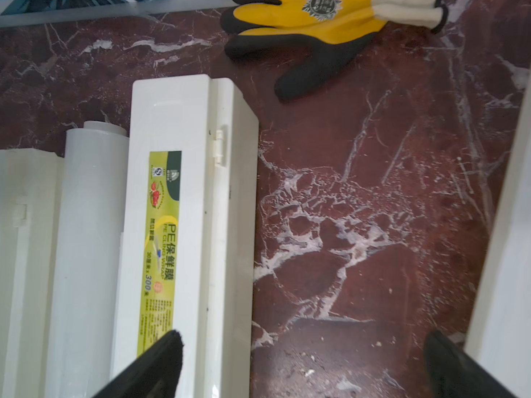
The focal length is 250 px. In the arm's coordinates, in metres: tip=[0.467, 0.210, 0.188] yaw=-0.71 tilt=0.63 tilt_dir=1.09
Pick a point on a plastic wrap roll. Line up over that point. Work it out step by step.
Plastic wrap roll: at (93, 201)
Going straight down, the gripper lands at: (328, 279)
Offset right in the image ≈ -0.244 m
Offset up in the image ≈ 0.074 m
Image right, in the arm's axes = (cos(yaw), sin(yaw)) = (cos(-0.71), sin(-0.71)) = (0.758, -0.652)
Image up, in the arm's axes = (-sin(yaw), cos(yaw)) = (0.652, 0.758)
Move = offset right × image right + offset up × image up = -0.244 × (0.758, -0.652) + 0.074 × (0.652, 0.758) = (-0.137, 0.215) m
Target = tip + move = (0.467, 0.210) + (-0.137, 0.215) = (0.330, 0.425) m
Length of the move = √((-0.137)² + 0.215²) = 0.255 m
Lined up already (within 0.02 m)? 0.255 ≥ 0.02, so no
